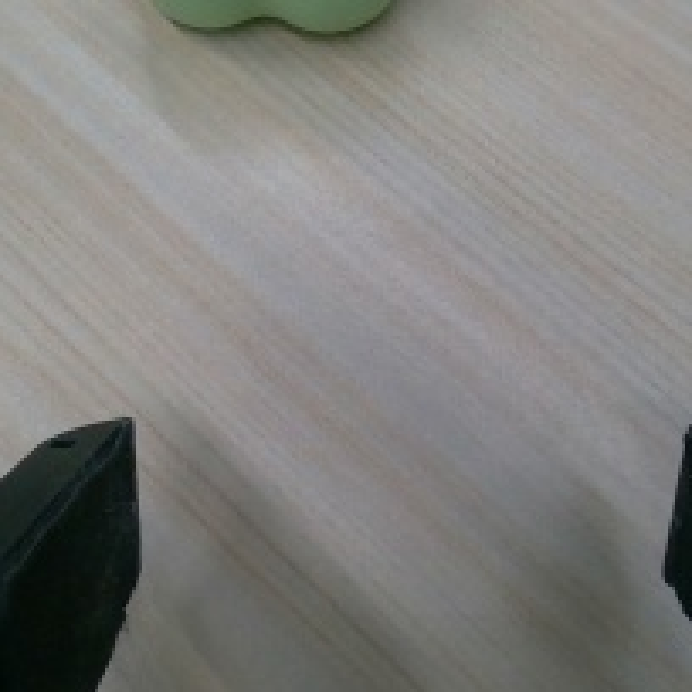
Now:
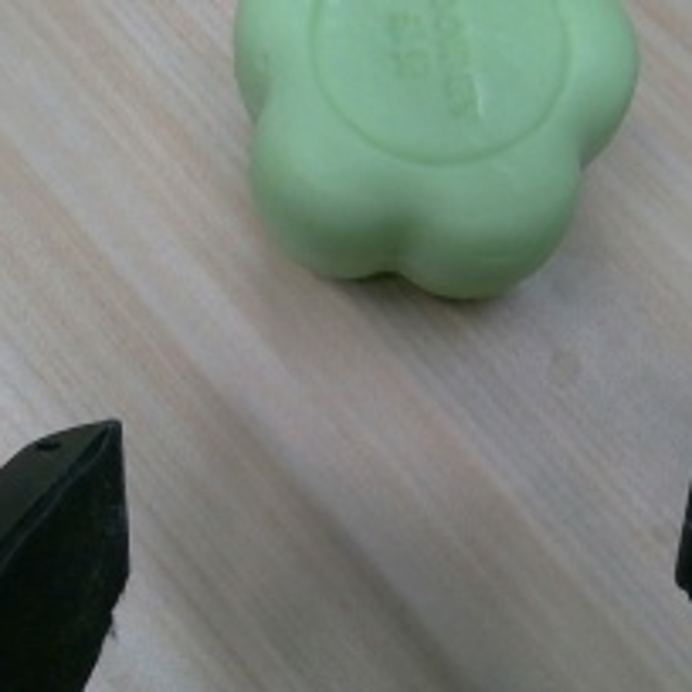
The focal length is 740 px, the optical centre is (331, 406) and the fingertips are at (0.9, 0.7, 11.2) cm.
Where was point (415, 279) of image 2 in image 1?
[286, 18]
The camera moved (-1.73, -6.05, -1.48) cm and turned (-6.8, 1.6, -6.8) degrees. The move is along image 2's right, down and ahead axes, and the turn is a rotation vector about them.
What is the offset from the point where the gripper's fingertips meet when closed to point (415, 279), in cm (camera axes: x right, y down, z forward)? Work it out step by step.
Same point in image 1: (286, 18)
Lens distortion: small
Without the rotation = (286, 18) rotated by (6.8, -1.6, 6.8) degrees = (316, -107)
Shift in y = -107 - 279 = -386 px
Pixels from centre = -107 - 406 = -513 px
Depth = (focal length × move down - pixels from centre × move ahead) / shift = (740 × (-6.05) - (-513) × (-1.48)) / (-386) = (-4477 - 759.24) / (-386) = -5236.24 / (-386) = 13.6 cm
Right of the camera = (x - centre x) × depth / focal length = (415 - 331) × 13.6 / 740 = 1.5 cm
Down from the camera = (y - centre y) × depth / focal length = (279 - 406) × 13.6 / 740 = -2.3 cm
From the fingertips = (right, down, depth) - fingertips = (1.5, -2.3, 13.6) - (0.9, 0.7, 11.2) = (0.6, -3.0, 2.4) cm
Between the fingers? no
